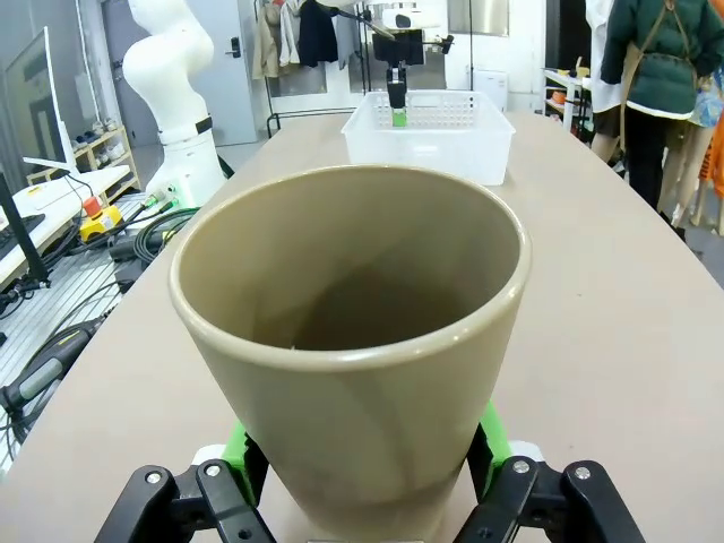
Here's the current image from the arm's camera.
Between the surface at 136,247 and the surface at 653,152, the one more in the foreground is the surface at 136,247.
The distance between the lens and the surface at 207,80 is 3.4 m.
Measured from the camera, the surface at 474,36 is 3.2 m away.
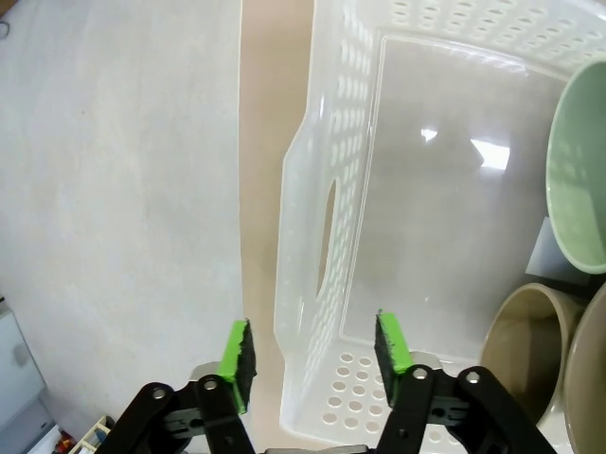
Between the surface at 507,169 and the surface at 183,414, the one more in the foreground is the surface at 183,414.
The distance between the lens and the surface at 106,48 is 0.4 m.
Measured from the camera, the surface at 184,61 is 0.4 m away.
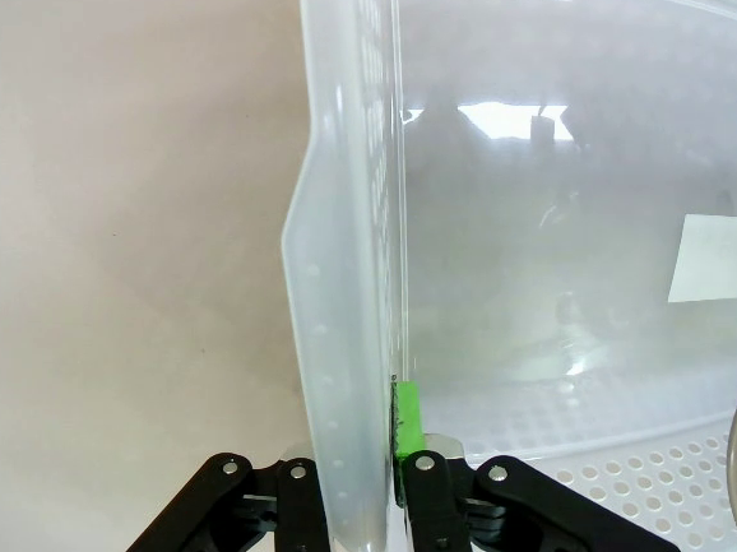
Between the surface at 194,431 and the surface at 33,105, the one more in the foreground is the surface at 33,105.
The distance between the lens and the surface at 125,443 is 0.2 m.
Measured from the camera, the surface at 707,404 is 0.2 m away.
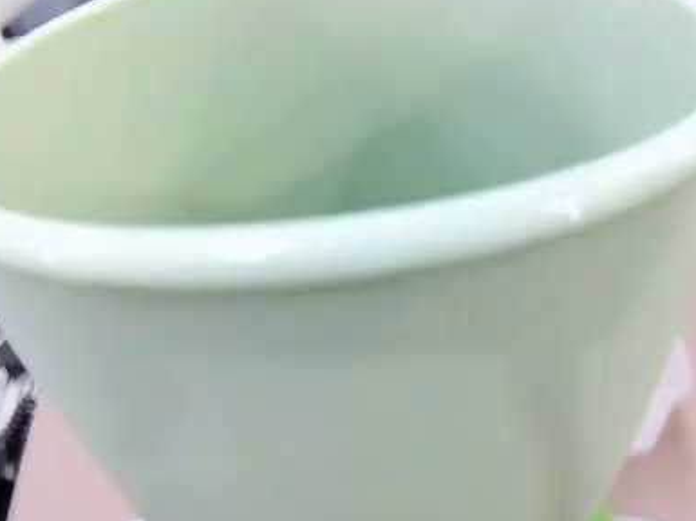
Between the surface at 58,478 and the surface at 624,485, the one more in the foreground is the surface at 624,485.
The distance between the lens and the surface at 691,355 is 0.3 m.
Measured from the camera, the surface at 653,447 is 0.3 m away.
